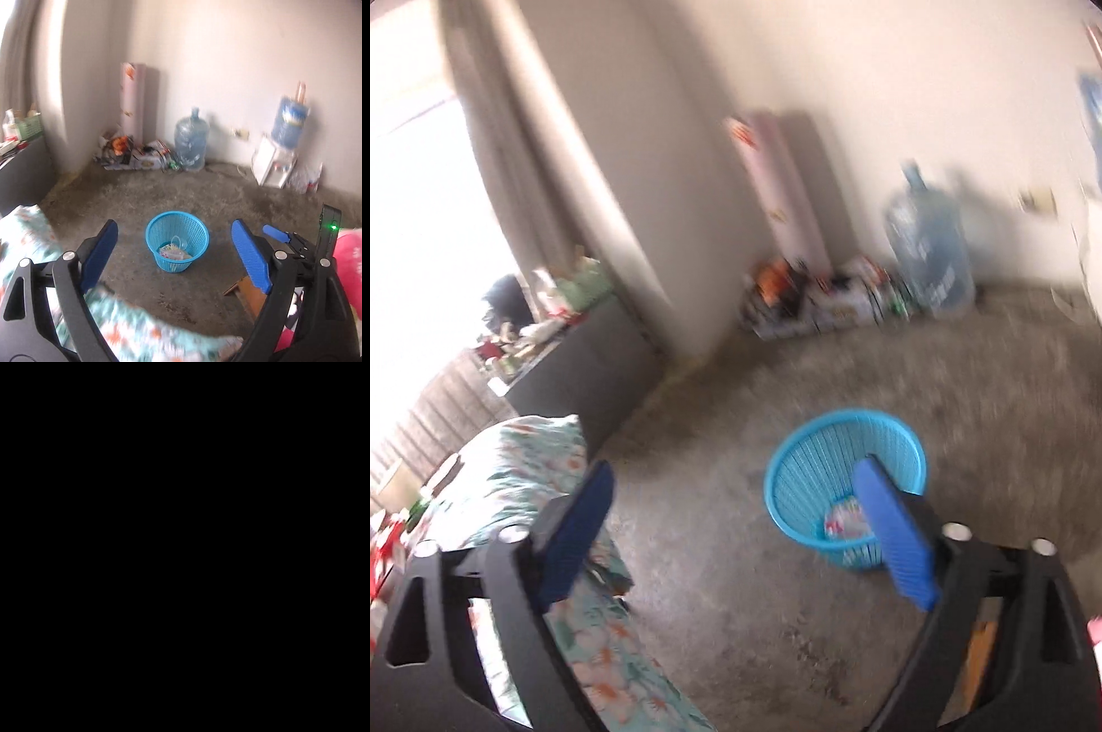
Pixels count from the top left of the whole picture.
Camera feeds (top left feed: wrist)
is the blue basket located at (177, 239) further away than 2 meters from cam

No

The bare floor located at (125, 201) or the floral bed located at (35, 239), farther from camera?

The bare floor

